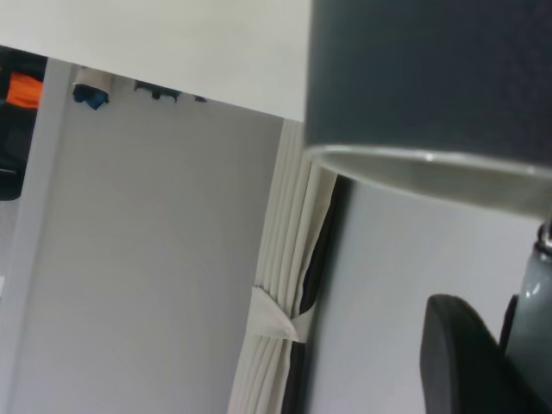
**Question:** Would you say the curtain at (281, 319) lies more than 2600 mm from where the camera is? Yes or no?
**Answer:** no

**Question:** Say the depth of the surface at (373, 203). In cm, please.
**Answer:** 102.1 cm

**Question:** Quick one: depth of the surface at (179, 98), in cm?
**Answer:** 140.5 cm

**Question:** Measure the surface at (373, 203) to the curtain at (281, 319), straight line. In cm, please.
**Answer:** 36.3 cm

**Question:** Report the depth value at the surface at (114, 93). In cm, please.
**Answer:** 137.4 cm

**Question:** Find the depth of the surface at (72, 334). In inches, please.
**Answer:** 56.2 in

